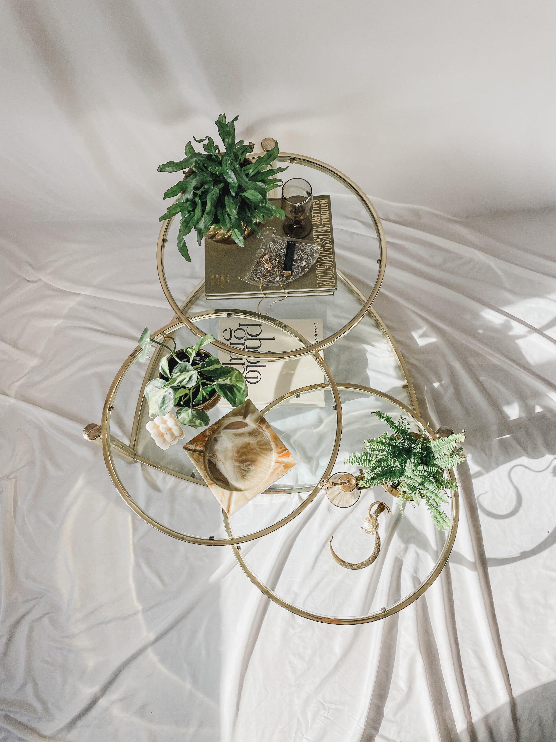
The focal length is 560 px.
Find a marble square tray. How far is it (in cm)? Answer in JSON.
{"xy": [239, 457], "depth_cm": 107.7}
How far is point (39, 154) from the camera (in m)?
1.422
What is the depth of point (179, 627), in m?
1.225
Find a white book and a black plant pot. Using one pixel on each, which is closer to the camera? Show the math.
White book: pixel (273, 370), depth ≈ 123.4 cm
Black plant pot: pixel (195, 363), depth ≈ 104.2 cm
Depths: 104.2 < 123.4
Answer: black plant pot
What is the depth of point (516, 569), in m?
1.162
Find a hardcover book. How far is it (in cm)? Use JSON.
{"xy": [243, 258], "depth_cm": 114.1}
